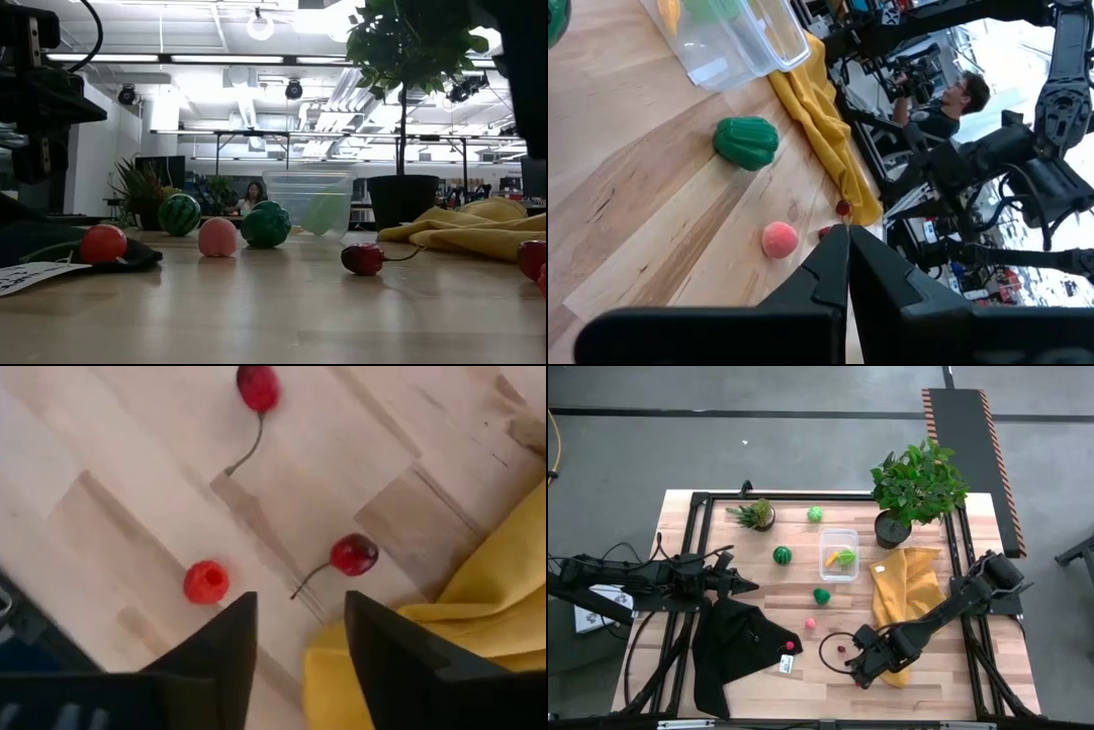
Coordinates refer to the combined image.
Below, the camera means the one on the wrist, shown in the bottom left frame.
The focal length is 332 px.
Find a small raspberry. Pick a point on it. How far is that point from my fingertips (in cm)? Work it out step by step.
Where the fingertips would meet: at (303, 605), depth ≈ 10.9 cm
Small raspberry: at (206, 581), depth ≈ 16.7 cm
Forward = object depth - fingertip depth = 16.7 - 10.9 = 5.8 cm
Right of the fingertips ≈ -4.3 cm
Down from the fingertips ≈ -0.3 cm
Total distance = sqrt(forward^2 + right^2 + down^2) = sqrt(5.8^2 + (-4.3)^2 + (-0.3)^2) = 7.2 cm
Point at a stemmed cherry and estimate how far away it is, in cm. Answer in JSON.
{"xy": [351, 555], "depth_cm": 15.2}
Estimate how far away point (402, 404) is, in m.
0.152
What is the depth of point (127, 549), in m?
0.191
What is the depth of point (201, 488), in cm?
17.6
